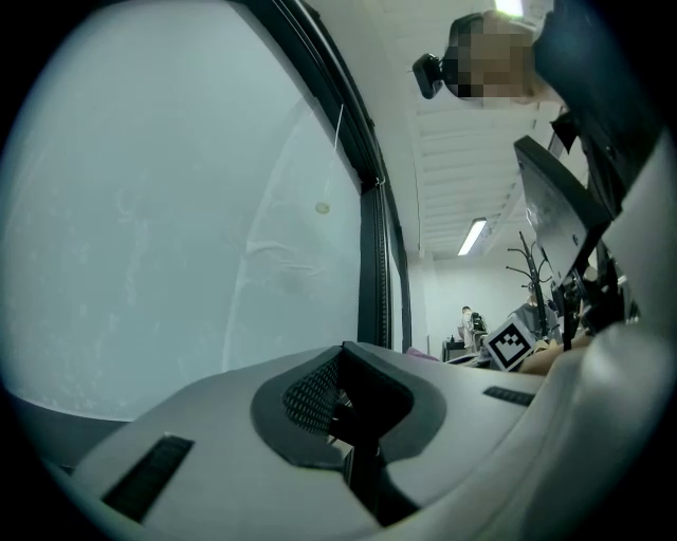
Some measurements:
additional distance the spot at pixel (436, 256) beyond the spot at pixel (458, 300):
0.35m
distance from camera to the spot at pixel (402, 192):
1.57m
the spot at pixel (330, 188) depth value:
0.38m
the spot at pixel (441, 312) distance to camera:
2.28m
